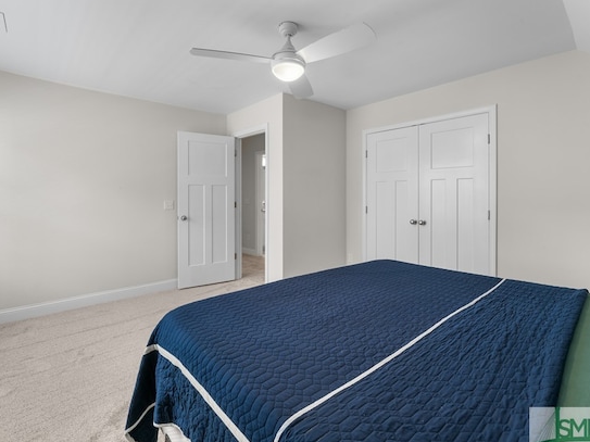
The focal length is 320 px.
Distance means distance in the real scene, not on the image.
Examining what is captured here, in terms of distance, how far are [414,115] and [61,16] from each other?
3.29 metres

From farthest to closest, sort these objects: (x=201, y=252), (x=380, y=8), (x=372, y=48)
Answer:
(x=201, y=252)
(x=372, y=48)
(x=380, y=8)

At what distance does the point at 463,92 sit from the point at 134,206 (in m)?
3.85

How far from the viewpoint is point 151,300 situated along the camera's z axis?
368 centimetres

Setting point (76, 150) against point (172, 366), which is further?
point (76, 150)

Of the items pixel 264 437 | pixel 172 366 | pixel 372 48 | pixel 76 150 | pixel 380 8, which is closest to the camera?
pixel 264 437

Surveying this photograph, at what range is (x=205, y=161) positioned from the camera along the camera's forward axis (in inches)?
166

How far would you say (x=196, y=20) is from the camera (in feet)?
7.02

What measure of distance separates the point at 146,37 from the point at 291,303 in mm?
2253

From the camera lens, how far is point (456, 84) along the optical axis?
3.29m

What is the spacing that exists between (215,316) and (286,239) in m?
2.47

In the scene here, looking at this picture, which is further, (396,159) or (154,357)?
(396,159)

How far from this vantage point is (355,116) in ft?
14.1

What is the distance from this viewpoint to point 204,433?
0.94 metres

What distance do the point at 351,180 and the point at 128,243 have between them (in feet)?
9.60

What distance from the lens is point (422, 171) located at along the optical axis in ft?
11.9

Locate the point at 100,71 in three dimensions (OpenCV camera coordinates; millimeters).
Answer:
(-1841, -1419, 3020)

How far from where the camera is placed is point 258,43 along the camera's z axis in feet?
7.98

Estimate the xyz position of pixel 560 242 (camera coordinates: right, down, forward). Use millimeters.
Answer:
(2231, 183, 2703)

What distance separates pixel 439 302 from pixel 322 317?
0.57 metres

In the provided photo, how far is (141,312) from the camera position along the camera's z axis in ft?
10.8

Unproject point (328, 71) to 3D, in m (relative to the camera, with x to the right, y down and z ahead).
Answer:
(0.31, -1.41, 3.00)

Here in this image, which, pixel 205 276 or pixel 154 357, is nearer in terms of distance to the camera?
pixel 154 357
